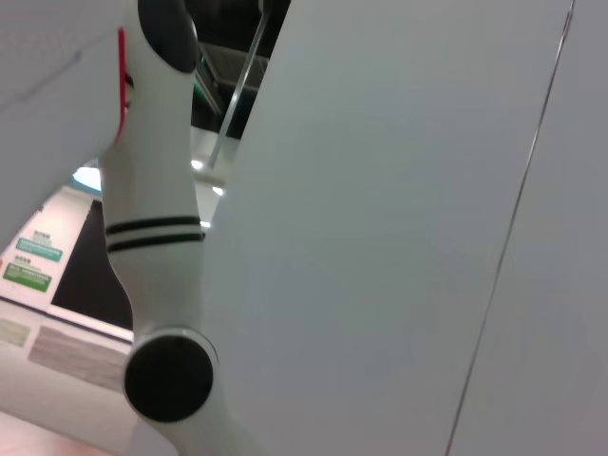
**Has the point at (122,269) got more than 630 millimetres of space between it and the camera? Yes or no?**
No.

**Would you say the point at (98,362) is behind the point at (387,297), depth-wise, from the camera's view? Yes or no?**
Yes.

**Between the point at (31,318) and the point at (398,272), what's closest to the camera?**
The point at (398,272) is closest.

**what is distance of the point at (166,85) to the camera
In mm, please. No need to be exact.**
The depth is 395 millimetres.

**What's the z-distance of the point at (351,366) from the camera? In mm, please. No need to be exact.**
Around 730 millimetres.

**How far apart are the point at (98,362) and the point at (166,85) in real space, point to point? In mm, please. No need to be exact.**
About 5566 millimetres.

